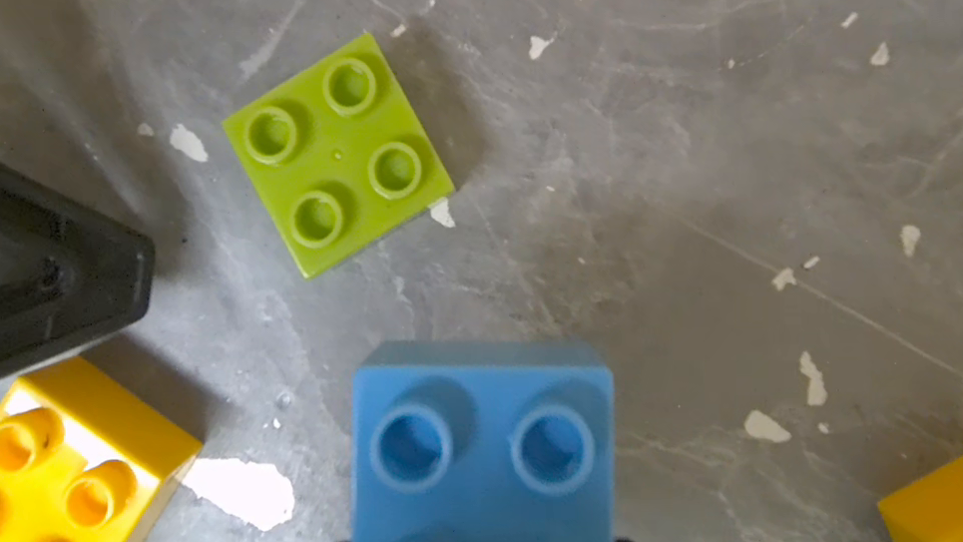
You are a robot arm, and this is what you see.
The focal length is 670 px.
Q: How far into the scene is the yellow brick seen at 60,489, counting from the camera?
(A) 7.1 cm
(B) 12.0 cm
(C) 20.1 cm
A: (B) 12.0 cm
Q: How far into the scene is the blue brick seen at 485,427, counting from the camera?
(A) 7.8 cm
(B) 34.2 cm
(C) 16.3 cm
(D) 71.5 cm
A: (A) 7.8 cm
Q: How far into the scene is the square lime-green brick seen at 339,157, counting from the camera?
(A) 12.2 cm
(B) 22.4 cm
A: (A) 12.2 cm
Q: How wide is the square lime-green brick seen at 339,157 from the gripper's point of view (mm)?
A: 31 mm
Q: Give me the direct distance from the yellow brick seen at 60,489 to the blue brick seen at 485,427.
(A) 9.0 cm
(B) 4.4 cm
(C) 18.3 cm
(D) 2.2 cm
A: (A) 9.0 cm
